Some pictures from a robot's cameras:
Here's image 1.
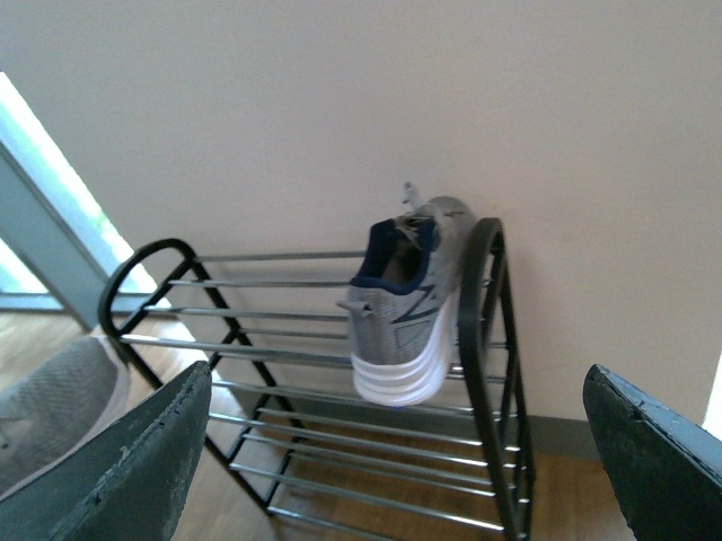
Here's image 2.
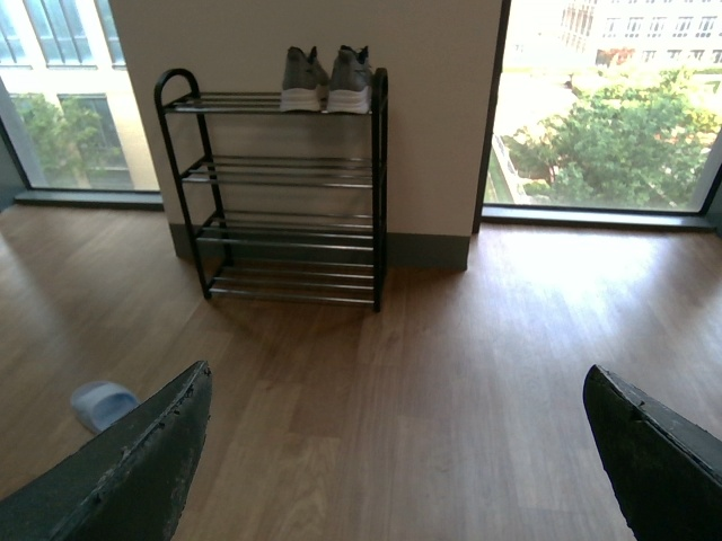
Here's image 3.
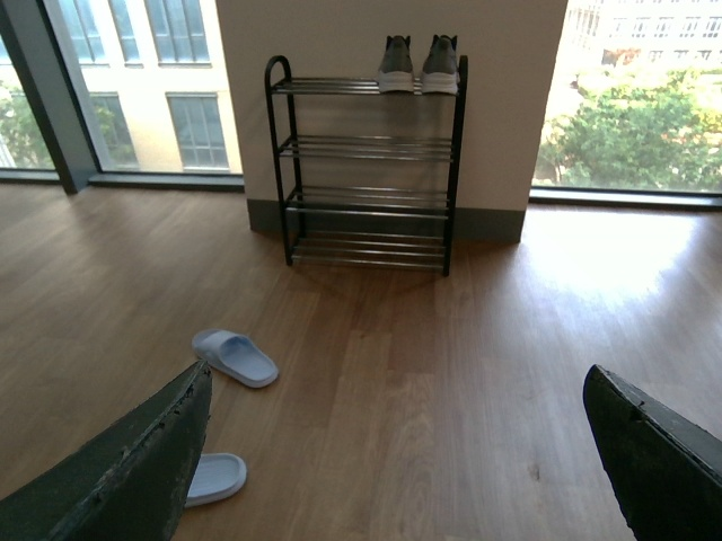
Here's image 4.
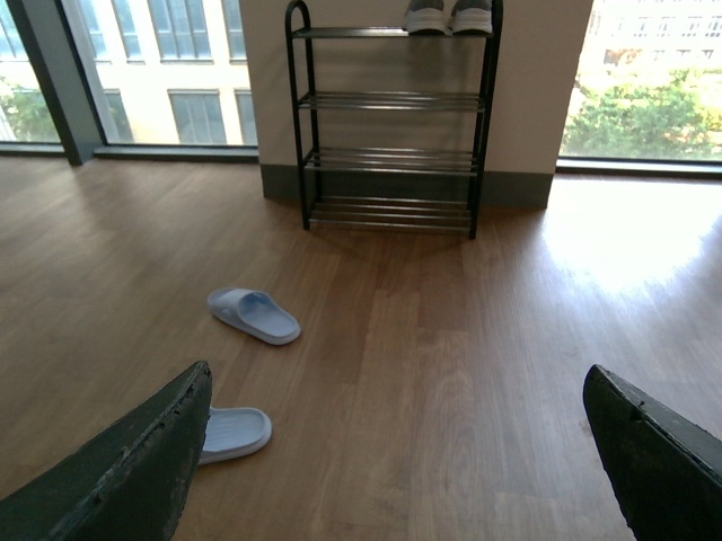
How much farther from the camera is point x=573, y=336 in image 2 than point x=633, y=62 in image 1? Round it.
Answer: 26 in
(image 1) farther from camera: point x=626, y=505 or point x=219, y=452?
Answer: Point x=219, y=452
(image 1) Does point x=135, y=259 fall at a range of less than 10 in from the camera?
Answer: Nope
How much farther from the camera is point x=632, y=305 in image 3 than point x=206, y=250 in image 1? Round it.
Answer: 17 in
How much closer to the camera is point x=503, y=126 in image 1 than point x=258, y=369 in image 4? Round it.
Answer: 16 in
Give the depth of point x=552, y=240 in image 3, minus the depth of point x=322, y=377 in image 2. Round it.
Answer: 19 in
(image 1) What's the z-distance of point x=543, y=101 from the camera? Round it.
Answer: About 17 in
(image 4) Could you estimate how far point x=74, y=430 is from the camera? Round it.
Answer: About 29 in
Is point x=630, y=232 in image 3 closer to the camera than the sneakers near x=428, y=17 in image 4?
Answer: Nope
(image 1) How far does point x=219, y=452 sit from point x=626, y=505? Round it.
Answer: About 32 in
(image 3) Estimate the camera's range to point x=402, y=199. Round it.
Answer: About 56 in
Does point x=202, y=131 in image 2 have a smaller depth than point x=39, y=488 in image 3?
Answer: Nope
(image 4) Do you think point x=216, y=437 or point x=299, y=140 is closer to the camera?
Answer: Point x=216, y=437
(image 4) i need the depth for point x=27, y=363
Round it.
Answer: About 34 in
